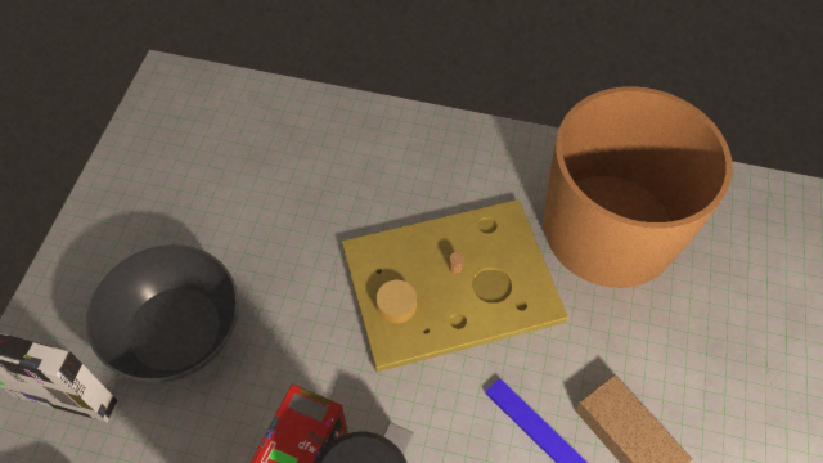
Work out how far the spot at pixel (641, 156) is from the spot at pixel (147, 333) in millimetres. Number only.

414

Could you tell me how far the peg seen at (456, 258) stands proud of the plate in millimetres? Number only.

15

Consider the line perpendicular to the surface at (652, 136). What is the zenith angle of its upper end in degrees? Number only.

86

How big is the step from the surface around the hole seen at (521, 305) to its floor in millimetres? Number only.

6

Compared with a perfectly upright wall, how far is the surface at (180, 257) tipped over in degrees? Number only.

23

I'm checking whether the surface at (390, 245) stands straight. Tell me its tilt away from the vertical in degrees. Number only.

90

